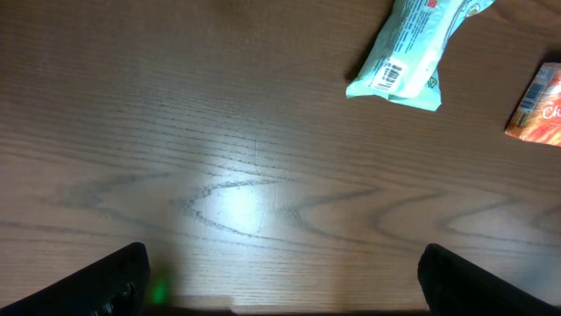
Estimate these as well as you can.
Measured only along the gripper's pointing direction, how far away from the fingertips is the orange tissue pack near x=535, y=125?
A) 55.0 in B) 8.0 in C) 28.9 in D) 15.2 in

B)

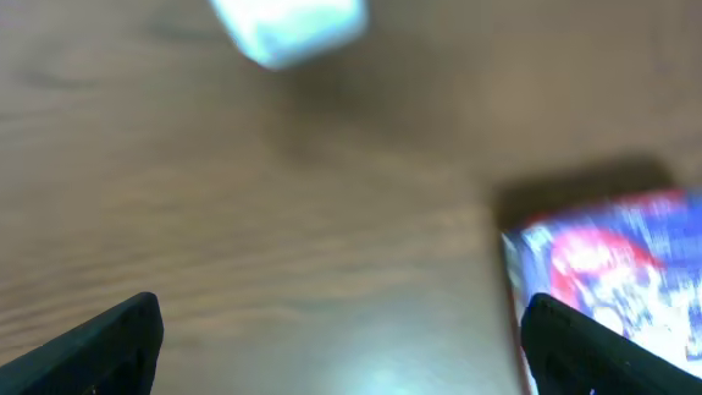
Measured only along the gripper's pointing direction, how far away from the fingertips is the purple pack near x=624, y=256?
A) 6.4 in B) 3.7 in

B)

